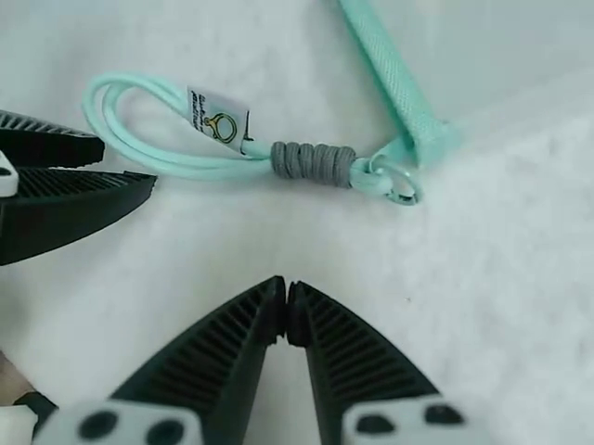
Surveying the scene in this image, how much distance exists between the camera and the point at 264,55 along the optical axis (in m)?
0.199

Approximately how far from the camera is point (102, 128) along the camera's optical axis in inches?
7.27

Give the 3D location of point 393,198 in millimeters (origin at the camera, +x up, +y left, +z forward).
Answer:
(9, -33, 160)

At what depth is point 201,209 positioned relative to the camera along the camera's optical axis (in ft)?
0.610

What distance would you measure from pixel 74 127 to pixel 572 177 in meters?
0.229

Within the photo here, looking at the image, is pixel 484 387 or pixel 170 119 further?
pixel 170 119

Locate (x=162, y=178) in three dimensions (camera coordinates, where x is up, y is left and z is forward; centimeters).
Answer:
(2.1, 6.7, 19.6)

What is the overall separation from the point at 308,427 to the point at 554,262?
0.103 meters

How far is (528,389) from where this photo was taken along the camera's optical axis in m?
0.135

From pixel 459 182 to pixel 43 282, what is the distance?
192 millimetres

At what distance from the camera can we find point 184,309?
17.6cm

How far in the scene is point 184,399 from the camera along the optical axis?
8.3cm

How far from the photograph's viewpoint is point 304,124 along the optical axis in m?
0.183

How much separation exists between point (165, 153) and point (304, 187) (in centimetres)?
6.4

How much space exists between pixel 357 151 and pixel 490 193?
0.054m

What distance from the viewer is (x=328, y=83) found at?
186 millimetres

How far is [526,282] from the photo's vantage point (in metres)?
0.144

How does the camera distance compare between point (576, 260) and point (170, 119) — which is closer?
point (576, 260)

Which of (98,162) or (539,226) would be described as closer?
(539,226)

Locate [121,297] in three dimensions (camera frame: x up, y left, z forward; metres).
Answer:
(-0.033, 0.082, 0.185)

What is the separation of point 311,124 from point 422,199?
59 mm
